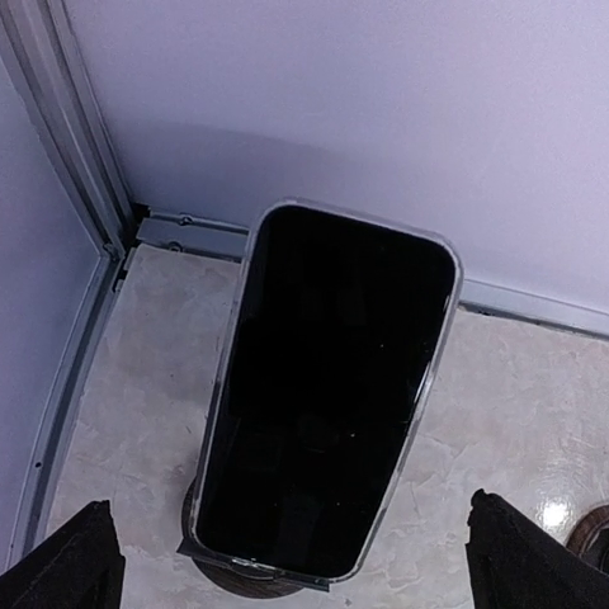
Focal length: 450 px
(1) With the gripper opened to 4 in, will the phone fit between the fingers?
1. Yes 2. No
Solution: 1
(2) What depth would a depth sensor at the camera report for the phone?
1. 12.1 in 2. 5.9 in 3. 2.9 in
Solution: 2
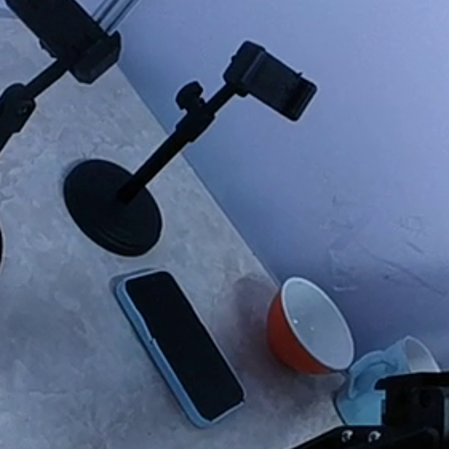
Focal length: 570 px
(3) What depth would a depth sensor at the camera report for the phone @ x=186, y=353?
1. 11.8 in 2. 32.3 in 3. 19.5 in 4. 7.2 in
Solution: 3
